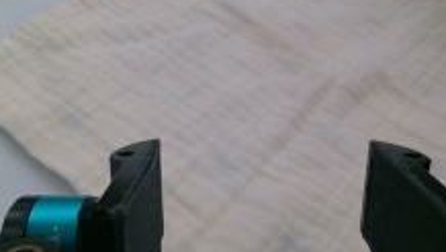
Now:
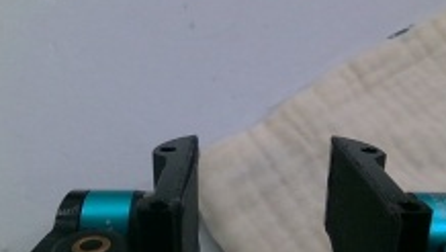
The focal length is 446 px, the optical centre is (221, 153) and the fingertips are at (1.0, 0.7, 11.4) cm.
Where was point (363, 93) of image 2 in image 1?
[85, 11]
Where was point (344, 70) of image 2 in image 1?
[71, 0]
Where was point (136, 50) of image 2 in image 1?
out of view
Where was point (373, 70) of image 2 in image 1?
out of view
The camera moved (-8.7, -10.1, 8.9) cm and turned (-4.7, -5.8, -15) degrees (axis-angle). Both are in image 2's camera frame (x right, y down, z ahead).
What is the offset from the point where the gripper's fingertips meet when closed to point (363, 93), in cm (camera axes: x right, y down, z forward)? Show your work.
Match in image 1: (85, 11)
Lens distortion: small
Corrected for the turn = (85, 11) rotated by (4.7, 5.8, 15) degrees = (175, -52)
Parallax in x = 175 - 363 = -188 px
Pixels from centre = 175 - 221 = -46 px
Depth = (focal length · move right - pixels from centre · move ahead) / parallax = (446 · (-8.7) - (-46) · 8.9) / (-188) = (-3880.2 - (-409.4)) / (-188) = -3470.8 / (-188) = 18.5 cm
Right of the camera = (x - centre x) · depth / focal length = (363 - 221) · 18.5 / 446 = 5.9 cm
Down from the camera = (y - centre y) · depth / focal length = (93 - 153) · 18.5 / 446 = -2.5 cm
Offset = (right, down, depth) - fingertips = (5.9, -2.5, 18.5) - (1.0, 0.7, 11.4) = (4.9, -3.2, 7.1) cm
Between the fingers? no
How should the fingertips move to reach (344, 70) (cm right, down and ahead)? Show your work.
Match in image 1: (71, 0)
Lens distortion: small
Corrected for the turn = (71, 0) rotated by (4.7, 5.8, 15) degrees = (164, -66)
Parallax in x = 164 - 344 = -180 px
Pixels from centre = 164 - 221 = -57 px
Depth = (focal length · move right - pixels from centre · move ahead) / parallax = (446 · (-8.7) - (-57) · 8.9) / (-180) = (-3880.2 - (-507.3)) / (-180) = -3372.9 / (-180) = 18.7 cm
Right of the camera = (x - centre x) · depth / focal length = (344 - 221) · 18.7 / 446 = 5.2 cm
Down from the camera = (y - centre y) · depth / focal length = (70 - 153) · 18.7 / 446 = -3.5 cm
Offset = (right, down, depth) - fingertips = (5.2, -3.5, 18.7) - (1.0, 0.7, 11.4) = (4.2, -4.2, 7.3) cm
Between the fingers? no
